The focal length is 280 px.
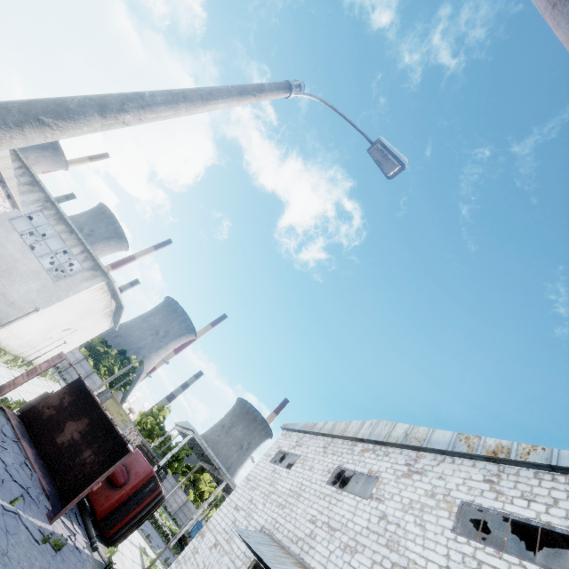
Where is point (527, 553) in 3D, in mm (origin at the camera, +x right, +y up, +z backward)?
(9014, -9970, -10547)

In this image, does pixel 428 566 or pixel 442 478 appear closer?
pixel 428 566

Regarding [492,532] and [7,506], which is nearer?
[7,506]

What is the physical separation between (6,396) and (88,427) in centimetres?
527

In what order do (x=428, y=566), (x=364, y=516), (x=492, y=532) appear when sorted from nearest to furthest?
1. (x=428, y=566)
2. (x=364, y=516)
3. (x=492, y=532)

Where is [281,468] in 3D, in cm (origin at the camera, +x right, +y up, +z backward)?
(-19, -1126, -1745)

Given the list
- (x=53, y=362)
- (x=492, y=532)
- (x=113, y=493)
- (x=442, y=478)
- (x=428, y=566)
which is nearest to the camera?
(x=428, y=566)

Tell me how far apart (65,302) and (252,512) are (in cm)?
1875

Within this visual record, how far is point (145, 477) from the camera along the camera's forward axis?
1485 cm

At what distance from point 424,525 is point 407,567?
129 cm

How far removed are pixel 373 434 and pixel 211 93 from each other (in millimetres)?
15418

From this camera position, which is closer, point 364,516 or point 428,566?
point 428,566

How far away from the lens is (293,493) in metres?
14.7

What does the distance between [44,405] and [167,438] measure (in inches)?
1947

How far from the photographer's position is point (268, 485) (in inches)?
656

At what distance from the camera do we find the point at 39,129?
285cm

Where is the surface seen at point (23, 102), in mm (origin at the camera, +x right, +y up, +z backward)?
(-2537, 1767, -2766)

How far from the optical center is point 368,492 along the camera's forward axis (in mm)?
17781

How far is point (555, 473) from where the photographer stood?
8.19 m

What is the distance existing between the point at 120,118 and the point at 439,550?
12746 millimetres

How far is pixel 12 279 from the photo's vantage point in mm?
19188

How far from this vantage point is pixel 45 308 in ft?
64.1

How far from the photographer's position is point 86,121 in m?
3.11
